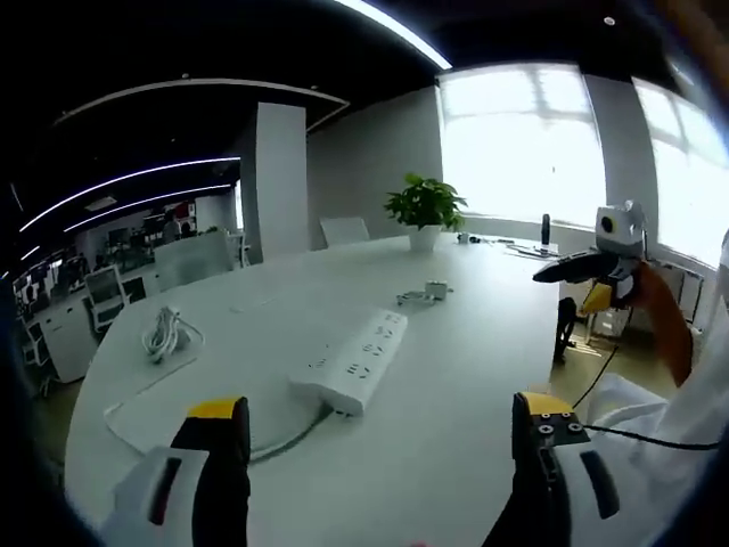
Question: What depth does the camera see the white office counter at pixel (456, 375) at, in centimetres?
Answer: Around 27.4 cm.

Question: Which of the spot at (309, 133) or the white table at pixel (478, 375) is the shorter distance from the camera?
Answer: The white table at pixel (478, 375) is closest.

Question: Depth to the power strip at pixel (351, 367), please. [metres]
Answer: Estimated at 0.262 m.

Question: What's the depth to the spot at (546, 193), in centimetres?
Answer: 173.7 cm from the camera.

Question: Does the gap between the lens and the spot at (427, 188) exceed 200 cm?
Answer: no

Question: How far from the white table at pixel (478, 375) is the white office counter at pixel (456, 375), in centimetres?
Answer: Roughly 3.0 cm in a straight line.

